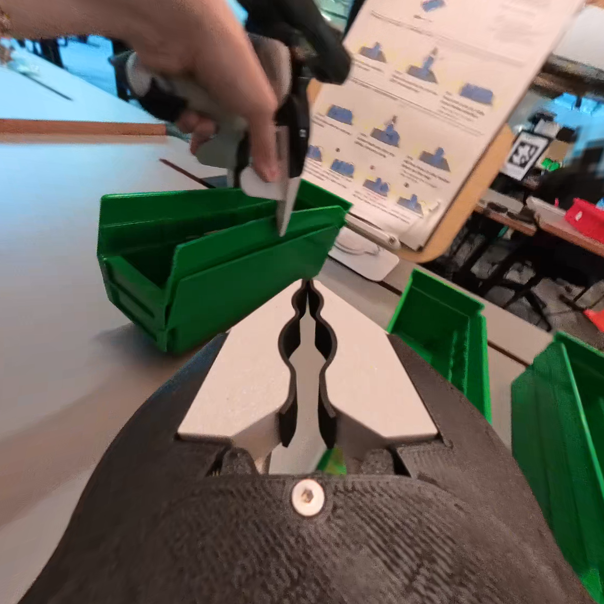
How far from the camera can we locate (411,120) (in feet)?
1.412

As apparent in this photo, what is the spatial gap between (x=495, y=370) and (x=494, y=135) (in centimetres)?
35.5

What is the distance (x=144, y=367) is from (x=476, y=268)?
2.960 m

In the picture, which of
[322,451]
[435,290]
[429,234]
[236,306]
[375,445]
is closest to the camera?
[375,445]

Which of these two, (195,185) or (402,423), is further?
(195,185)

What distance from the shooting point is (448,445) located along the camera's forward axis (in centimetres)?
6.1

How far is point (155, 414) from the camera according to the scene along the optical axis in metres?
0.068

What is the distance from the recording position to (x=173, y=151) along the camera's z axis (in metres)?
0.753

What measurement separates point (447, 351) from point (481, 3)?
0.512 metres

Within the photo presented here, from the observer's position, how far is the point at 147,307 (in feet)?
0.805

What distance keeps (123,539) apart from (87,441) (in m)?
0.234

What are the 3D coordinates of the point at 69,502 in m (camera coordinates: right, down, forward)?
(-0.159, 0.138, 0.189)

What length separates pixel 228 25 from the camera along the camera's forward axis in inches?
6.18

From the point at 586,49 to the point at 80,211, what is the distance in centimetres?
715.8

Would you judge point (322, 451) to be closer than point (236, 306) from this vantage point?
Yes

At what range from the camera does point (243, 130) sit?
267 mm

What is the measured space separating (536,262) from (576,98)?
5248mm

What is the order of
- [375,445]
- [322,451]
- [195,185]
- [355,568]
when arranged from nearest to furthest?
[355,568], [375,445], [322,451], [195,185]

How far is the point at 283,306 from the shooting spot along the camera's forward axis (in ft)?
0.357

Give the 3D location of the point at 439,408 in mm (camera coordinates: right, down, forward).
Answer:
(35, 27, 69)

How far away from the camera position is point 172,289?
0.224 m

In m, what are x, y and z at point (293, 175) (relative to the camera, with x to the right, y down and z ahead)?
(-0.007, -0.116, 0.254)

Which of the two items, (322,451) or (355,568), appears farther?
(322,451)
